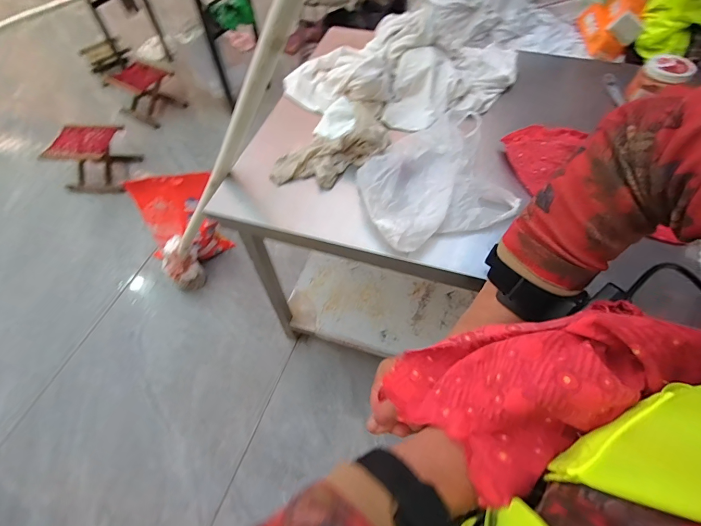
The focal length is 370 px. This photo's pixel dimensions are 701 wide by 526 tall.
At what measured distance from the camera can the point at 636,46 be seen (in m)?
1.603

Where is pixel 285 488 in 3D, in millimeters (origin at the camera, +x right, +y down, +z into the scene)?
(-206, 712, 1169)

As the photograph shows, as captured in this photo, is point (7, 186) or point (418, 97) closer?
point (418, 97)

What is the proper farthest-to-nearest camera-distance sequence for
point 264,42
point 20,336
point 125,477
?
point 20,336, point 125,477, point 264,42

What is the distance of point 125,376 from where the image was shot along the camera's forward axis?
1360 mm

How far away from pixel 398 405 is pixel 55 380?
155.0cm

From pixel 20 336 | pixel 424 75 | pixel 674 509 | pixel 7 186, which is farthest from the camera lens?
pixel 7 186

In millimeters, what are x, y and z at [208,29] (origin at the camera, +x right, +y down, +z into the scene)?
(-720, -1185, 1880)

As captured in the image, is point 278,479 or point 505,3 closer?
point 278,479

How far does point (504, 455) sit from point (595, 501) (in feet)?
0.172

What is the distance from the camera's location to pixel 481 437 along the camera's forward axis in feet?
0.783

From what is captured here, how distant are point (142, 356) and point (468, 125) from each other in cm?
137.2

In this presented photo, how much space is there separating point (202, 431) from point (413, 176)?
1.126 m

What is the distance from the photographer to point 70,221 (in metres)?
1.834

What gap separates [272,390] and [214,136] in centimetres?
171.3

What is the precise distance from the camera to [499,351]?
262 mm

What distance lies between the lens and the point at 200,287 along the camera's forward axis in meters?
1.576

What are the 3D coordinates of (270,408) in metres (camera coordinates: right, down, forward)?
(-0.289, 0.521, 1.330)

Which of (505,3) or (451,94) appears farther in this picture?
(505,3)

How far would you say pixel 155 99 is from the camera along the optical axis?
89.68 inches

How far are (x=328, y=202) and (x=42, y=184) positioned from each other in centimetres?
191.4

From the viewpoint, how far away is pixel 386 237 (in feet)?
2.255

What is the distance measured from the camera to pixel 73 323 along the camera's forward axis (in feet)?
4.773
